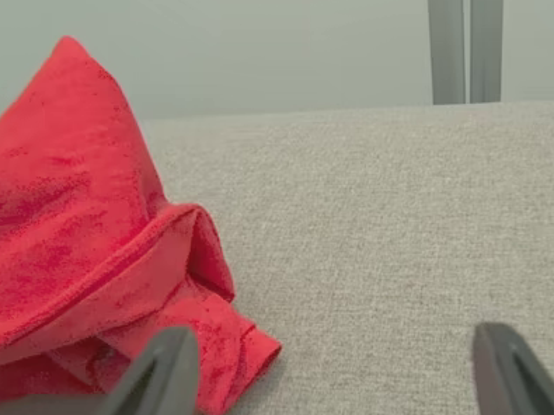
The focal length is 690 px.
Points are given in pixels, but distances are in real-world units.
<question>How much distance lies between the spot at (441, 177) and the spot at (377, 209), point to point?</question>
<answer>45 millimeters</answer>
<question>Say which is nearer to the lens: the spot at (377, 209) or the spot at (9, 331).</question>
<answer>the spot at (9, 331)</answer>
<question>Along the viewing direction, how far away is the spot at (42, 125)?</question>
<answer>245 millimeters</answer>
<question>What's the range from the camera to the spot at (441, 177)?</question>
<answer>363 millimeters</answer>
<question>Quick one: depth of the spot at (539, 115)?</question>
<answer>431 millimeters</answer>
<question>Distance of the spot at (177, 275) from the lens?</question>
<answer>241 millimeters</answer>
